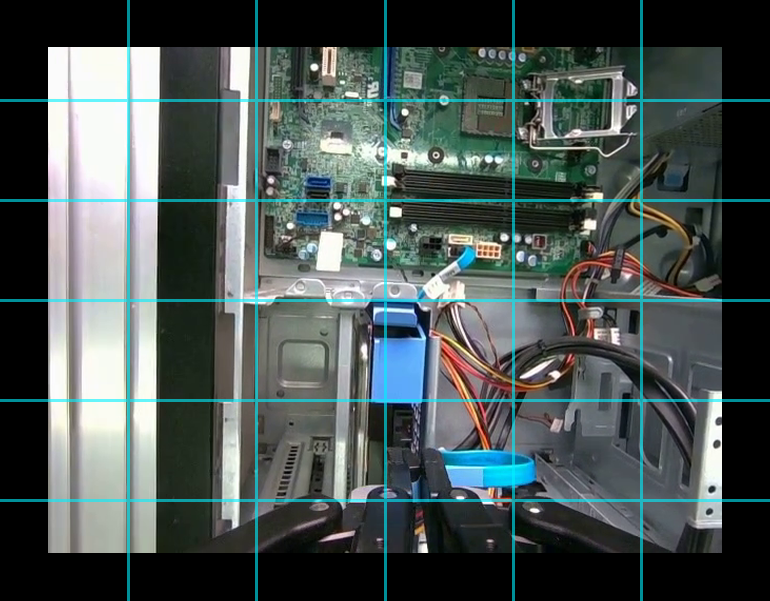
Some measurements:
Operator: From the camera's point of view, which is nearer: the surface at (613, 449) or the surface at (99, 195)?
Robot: The surface at (99, 195).
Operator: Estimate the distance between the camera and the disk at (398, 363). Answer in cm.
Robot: Approximately 16.6 centimetres.
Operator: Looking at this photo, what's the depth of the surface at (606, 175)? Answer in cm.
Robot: Approximately 32.6 centimetres.
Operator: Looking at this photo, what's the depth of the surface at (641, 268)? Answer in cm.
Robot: Approximately 28.0 centimetres.
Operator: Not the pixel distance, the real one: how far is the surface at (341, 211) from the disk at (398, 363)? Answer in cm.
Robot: Approximately 16.1 centimetres.
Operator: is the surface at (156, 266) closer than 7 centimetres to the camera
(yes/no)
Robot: No.
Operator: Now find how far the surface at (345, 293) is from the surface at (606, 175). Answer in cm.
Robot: Approximately 27.0 centimetres.
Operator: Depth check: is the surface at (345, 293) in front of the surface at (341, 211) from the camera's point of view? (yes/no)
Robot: Yes.
